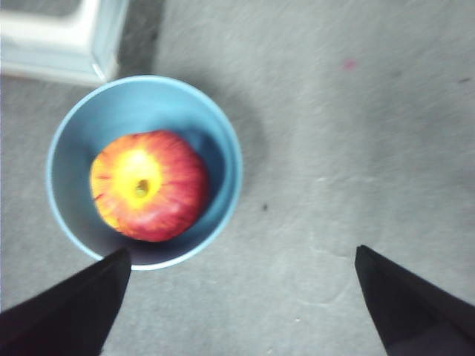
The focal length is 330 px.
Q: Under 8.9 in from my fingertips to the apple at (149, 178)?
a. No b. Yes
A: b
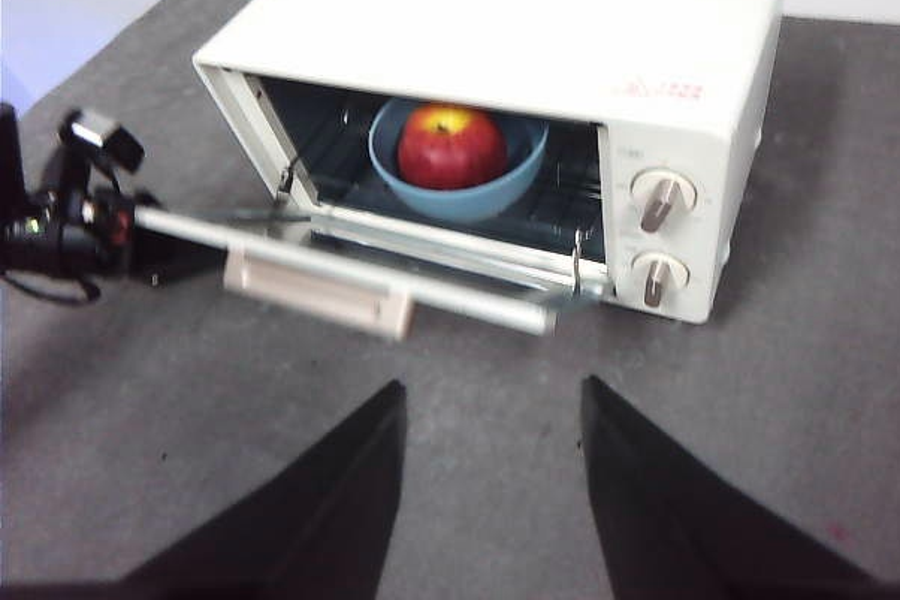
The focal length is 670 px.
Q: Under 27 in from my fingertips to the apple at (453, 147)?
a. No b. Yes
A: b
